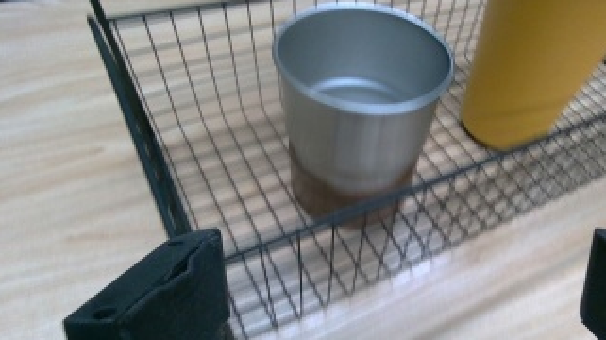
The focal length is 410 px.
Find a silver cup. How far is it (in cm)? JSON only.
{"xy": [363, 57], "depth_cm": 21.8}
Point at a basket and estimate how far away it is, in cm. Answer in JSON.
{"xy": [218, 106], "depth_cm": 26.6}
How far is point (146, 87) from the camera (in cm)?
27.0
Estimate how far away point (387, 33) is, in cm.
20.6
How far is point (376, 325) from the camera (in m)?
0.196
